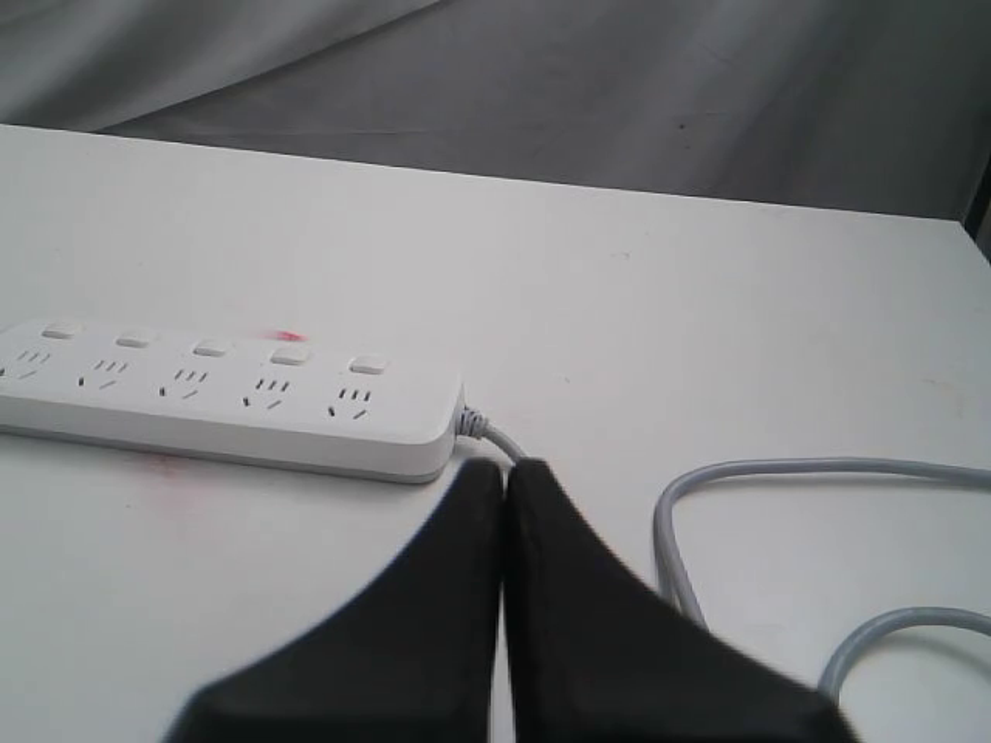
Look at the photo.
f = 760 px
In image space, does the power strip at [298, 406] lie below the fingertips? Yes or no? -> No
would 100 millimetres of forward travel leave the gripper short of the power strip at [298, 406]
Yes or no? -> Yes
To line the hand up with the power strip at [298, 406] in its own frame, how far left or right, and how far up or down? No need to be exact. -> 96 millimetres to the left, then 88 millimetres down
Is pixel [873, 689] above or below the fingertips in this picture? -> Below
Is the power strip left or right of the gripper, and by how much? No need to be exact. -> 96 millimetres to the left
